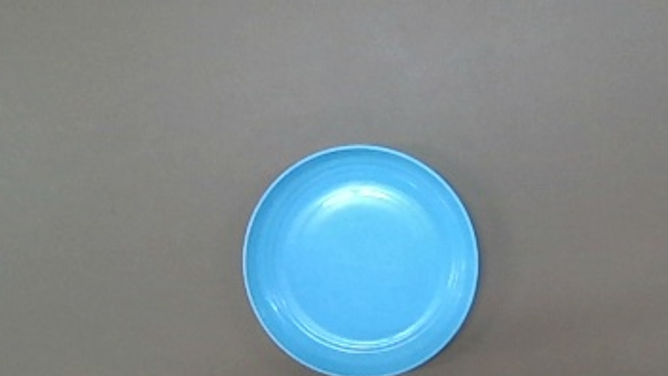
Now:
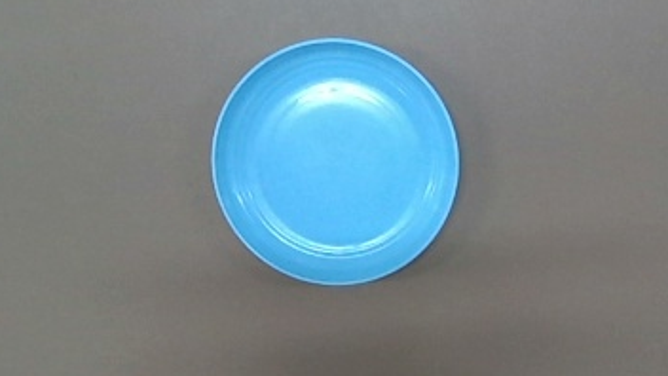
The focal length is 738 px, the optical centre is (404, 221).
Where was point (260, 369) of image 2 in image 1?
out of view
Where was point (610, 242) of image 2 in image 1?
[636, 305]
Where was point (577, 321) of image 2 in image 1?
out of view
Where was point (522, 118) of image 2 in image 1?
[533, 196]
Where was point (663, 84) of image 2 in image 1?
[664, 146]
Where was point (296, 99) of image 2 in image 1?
[317, 206]
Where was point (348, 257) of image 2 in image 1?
[382, 350]
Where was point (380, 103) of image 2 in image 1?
[395, 200]
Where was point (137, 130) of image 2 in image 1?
[172, 252]
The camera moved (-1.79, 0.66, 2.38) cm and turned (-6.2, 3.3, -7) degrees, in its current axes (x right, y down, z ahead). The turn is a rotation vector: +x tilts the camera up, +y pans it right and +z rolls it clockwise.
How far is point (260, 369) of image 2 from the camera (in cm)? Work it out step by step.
Match in image 1: out of view, so can't triangulate
Depth ≈ 64.0 cm
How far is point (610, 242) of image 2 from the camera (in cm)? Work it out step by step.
Match in image 1: (636, 305)
Lens distortion: small
Corrected for the turn = (636, 305) rotated by (6.2, -3.3, 7) degrees = (582, 249)
Shift in x = 582 - 610 = -28 px
Pixels from centre = 582 - 404 = 178 px
Depth = (focal length × move right - pixels from centre × move ahead) / shift = (738 × (-1.79) - 178 × 2.38) / (-28) = (-1321.02 - 423.64) / (-28) = -1744.66 / (-28) = 62.3 cm
